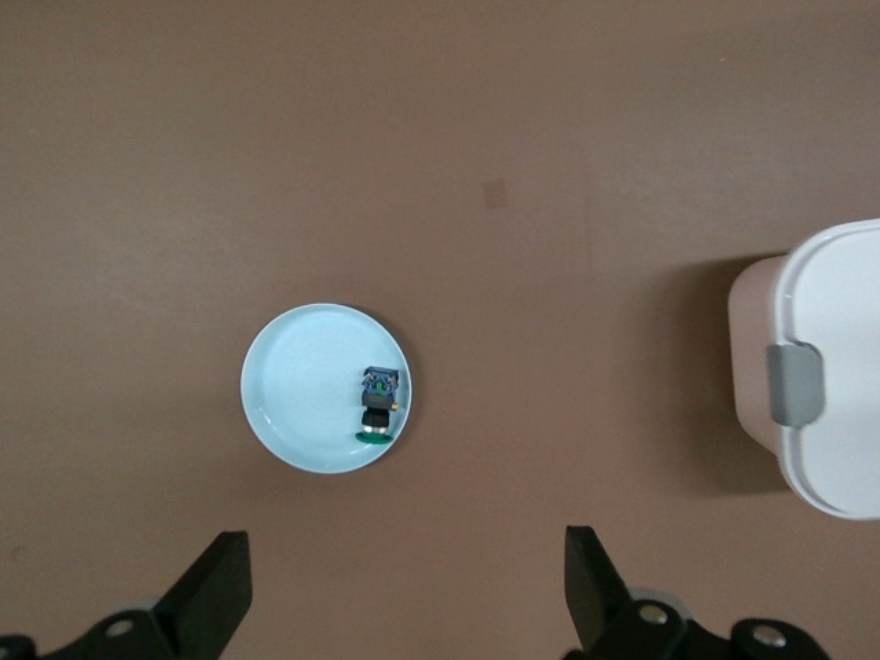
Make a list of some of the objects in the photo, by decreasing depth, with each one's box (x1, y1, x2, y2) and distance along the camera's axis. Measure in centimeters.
1. light blue plate: [241, 304, 411, 473]; 58.6 cm
2. small toy figure: [356, 367, 399, 444]; 55.5 cm
3. white plastic container: [729, 220, 880, 520]; 40.5 cm

